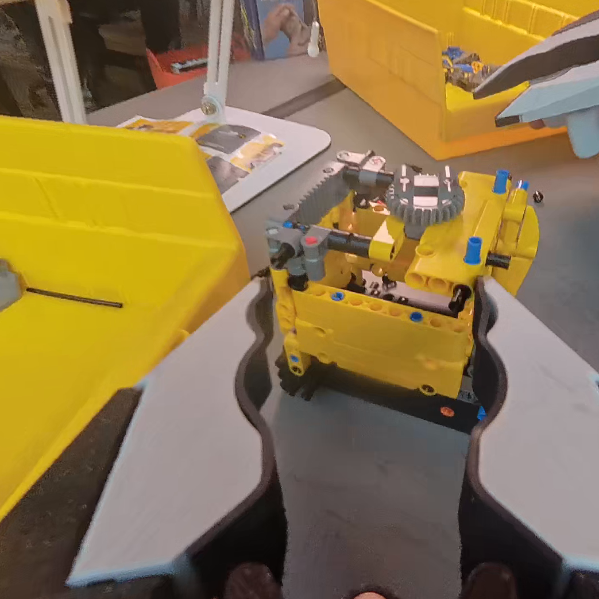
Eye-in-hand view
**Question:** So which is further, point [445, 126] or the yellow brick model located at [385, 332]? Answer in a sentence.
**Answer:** That would be point [445, 126].

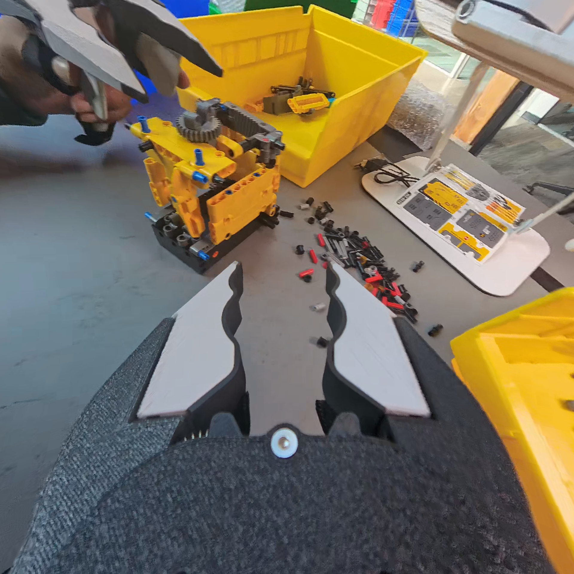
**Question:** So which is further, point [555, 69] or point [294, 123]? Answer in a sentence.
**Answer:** That would be point [294, 123].

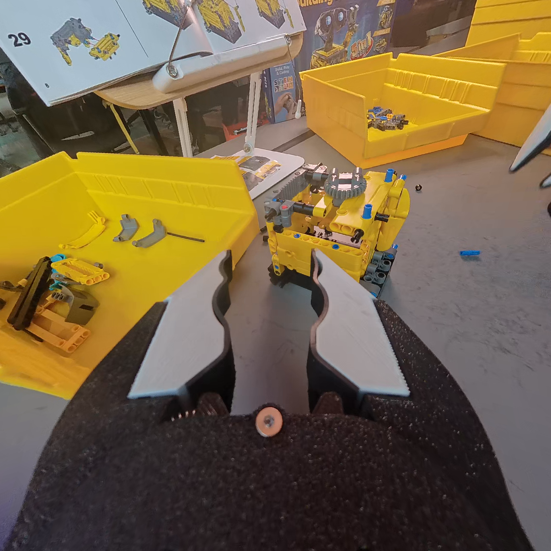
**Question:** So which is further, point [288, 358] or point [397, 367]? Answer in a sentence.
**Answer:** That would be point [288, 358].

